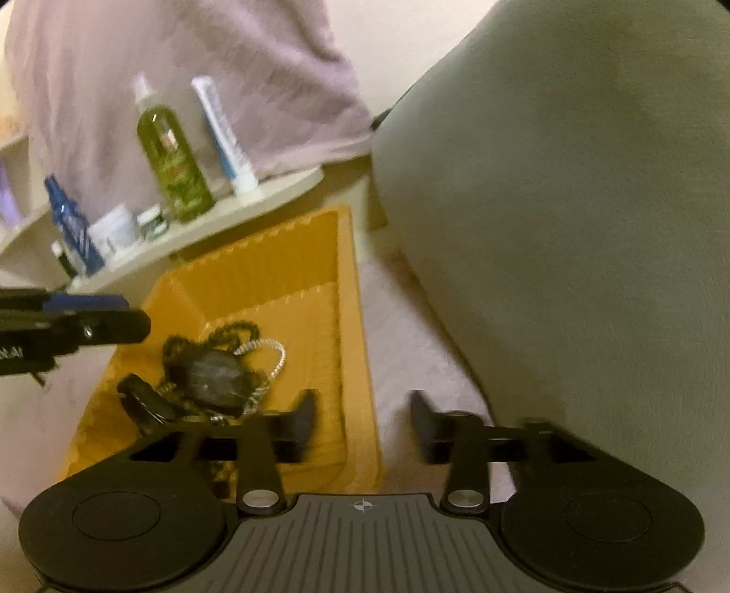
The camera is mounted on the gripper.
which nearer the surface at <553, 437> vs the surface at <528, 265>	The surface at <553, 437>.
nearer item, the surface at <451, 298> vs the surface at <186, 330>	The surface at <451, 298>.
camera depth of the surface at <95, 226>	316 mm.
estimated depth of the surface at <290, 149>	356 mm.
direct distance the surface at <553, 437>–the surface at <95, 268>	502 mm.
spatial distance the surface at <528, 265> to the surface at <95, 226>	437 mm.
